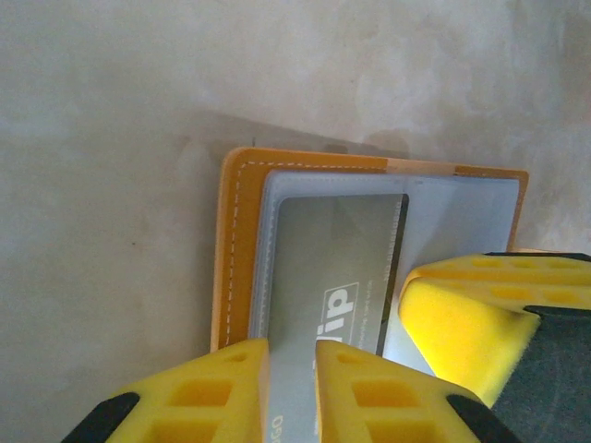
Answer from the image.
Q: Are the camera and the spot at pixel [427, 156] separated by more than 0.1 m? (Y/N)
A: Y.
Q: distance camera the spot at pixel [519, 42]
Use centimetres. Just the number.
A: 15.7
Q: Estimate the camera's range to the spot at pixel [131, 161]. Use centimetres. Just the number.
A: 7.6
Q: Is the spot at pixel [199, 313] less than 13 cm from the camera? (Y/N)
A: Y.
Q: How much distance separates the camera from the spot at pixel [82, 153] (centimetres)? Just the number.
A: 7.0
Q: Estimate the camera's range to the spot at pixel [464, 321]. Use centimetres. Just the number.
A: 10.1
